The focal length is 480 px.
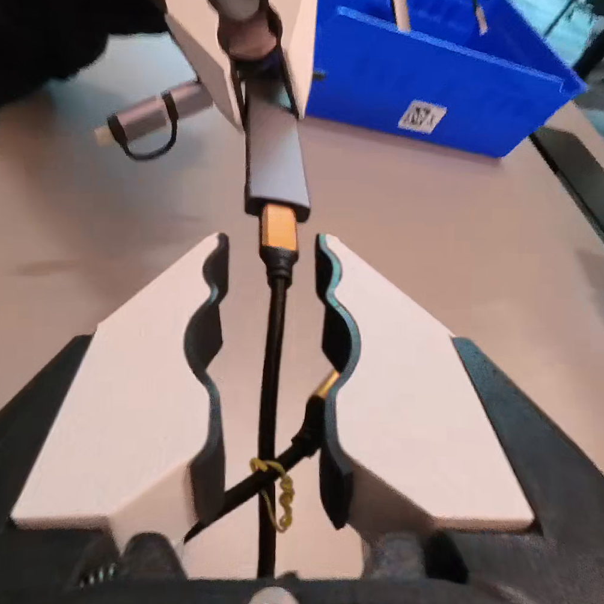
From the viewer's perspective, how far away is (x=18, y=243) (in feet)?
0.89

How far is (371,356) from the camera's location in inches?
3.54

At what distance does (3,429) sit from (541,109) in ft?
1.83

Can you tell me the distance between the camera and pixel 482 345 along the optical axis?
0.37 meters

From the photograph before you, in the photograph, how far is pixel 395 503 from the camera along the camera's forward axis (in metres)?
0.07

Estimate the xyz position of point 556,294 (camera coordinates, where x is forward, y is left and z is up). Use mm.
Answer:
(452, -227, 8)

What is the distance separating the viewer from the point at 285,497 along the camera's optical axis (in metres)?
0.12

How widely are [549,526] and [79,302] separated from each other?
0.26 metres

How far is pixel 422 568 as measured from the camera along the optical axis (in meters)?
0.06

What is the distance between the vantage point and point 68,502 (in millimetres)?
64

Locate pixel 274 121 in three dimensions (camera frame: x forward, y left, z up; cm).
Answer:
(19.4, 1.2, 7.4)

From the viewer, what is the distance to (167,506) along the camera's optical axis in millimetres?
69

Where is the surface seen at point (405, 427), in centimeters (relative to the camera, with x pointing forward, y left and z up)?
(7.7, -1.6, -1.9)

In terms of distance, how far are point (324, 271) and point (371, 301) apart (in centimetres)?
2.3

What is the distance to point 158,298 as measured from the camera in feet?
0.33
